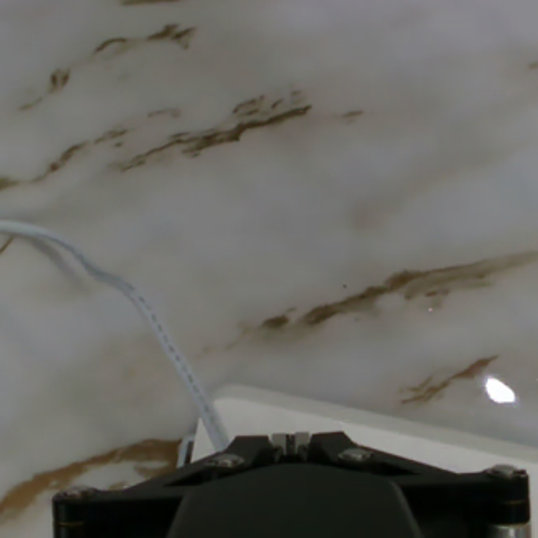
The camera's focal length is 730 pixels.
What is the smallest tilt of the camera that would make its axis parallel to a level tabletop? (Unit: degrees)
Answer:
about 82°
